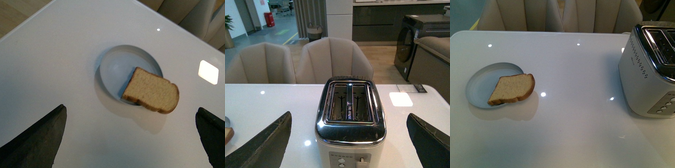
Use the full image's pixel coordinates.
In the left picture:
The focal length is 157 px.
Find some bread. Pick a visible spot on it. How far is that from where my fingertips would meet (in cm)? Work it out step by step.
Where the fingertips would meet: at (129, 111), depth ≈ 10.2 cm
Bread: at (151, 94), depth ≈ 42.0 cm
Ahead = object depth - fingertip depth = 42.0 - 10.2 = 31.8 cm
Right of the fingertips ≈ 8.7 cm
Down from the fingertips ≈ 2.4 cm
Straight-line distance = √(ahead² + right² + down²) = √(31.8² + 8.7² + 2.4²) = 33.1 cm
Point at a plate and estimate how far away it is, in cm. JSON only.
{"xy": [116, 65], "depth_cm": 47.1}
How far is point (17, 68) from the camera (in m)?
0.385
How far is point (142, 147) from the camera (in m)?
0.388
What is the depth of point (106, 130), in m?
0.380
